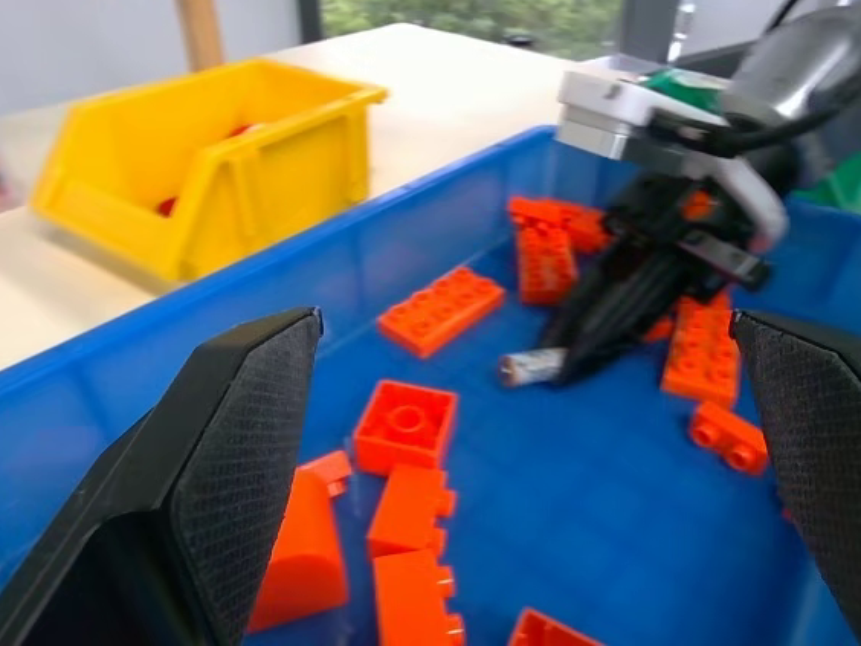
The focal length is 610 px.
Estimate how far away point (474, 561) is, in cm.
19.9
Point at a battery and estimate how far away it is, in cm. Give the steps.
Location: (532, 367)
Opposite edges: (500, 372), (561, 362)
Apparent size = √((561 - 500)² + (372 - 362)²) = 62 px
Physical size ≈ 2.7 cm
Distance from the camera = focal length · physical size / apparent size = 610 · 2.7 / 62 = 26.6 cm
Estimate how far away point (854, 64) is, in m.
0.246
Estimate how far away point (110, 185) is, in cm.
35.1
